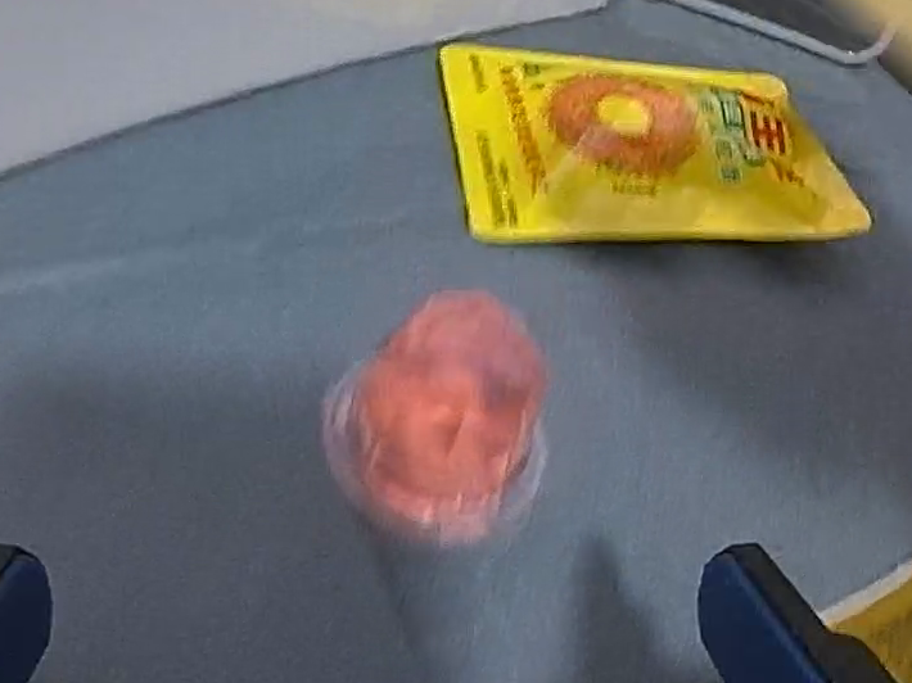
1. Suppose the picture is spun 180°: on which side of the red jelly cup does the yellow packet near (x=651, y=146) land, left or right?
Left.
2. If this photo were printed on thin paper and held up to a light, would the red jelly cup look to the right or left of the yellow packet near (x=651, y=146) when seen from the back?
Right.
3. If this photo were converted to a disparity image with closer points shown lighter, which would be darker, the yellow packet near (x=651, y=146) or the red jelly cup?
The yellow packet.
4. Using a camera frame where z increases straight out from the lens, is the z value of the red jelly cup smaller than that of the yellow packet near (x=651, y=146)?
Yes.
